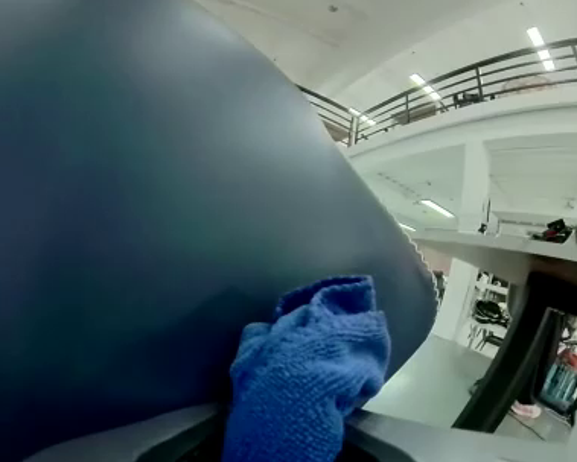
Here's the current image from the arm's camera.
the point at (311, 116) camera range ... 19.1 cm
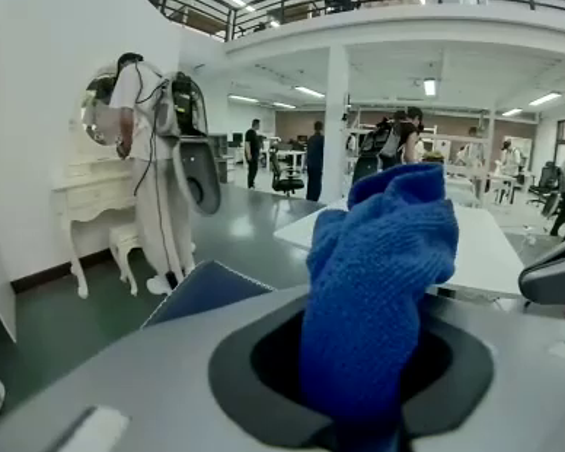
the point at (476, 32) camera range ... 115.9 cm
